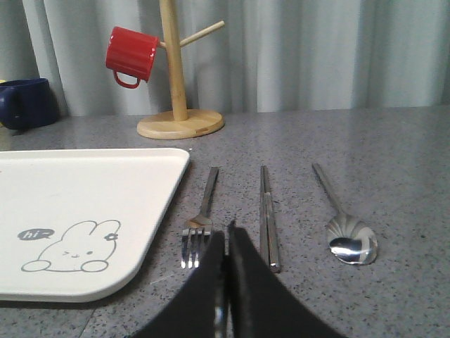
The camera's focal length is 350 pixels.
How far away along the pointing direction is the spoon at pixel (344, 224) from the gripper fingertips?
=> 16.2 cm.
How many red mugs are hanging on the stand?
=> Just one
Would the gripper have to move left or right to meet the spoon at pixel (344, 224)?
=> Right.
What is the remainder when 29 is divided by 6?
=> The remainder is 5.
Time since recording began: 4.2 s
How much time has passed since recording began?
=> 4.2 seconds
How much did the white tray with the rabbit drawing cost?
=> The photo can't tell us what the tray cost.
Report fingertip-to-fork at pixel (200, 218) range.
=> 17.9 cm.
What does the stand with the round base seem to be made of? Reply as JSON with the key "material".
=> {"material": "wood"}
